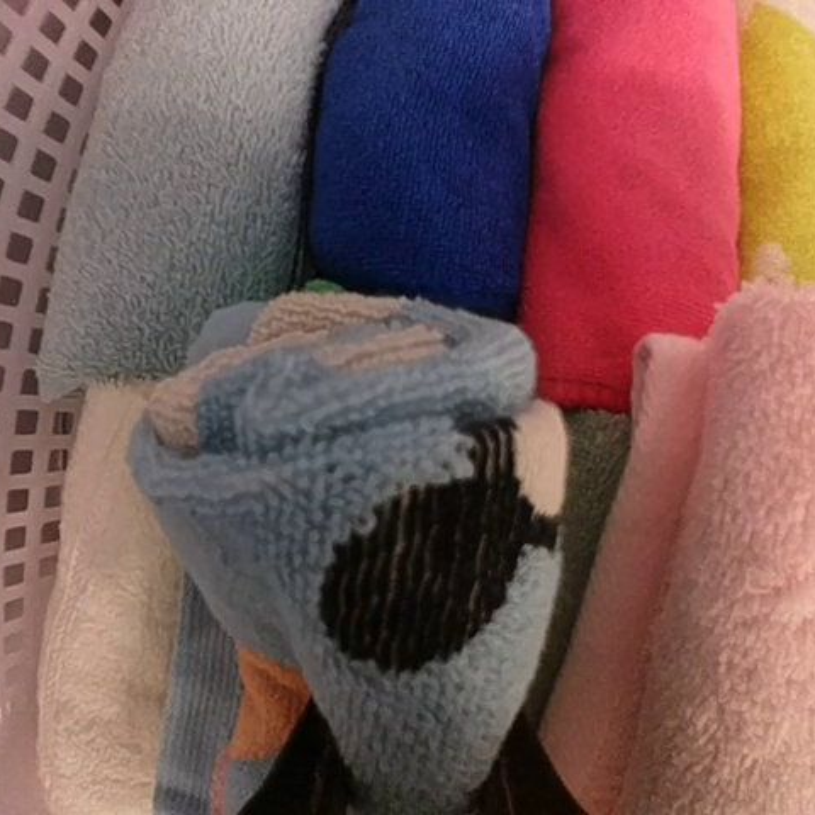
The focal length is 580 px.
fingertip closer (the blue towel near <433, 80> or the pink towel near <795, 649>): The pink towel
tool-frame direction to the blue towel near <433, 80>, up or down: Up
